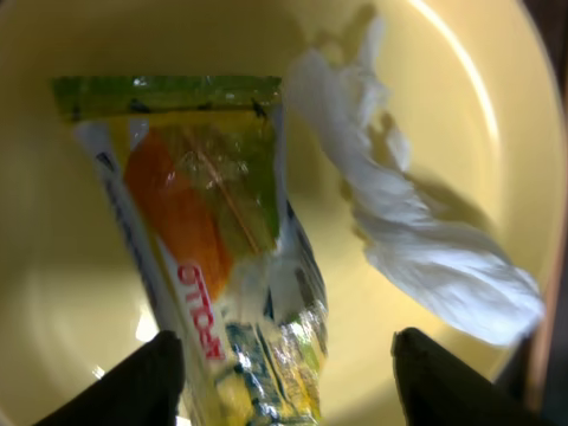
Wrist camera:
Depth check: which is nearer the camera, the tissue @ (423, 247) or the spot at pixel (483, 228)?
tissue @ (423, 247)
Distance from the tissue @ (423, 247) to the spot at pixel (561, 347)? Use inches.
5.4
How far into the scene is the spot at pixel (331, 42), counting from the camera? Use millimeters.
117
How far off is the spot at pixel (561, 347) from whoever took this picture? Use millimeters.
194
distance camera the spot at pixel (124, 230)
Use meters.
0.101
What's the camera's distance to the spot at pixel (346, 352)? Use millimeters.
148
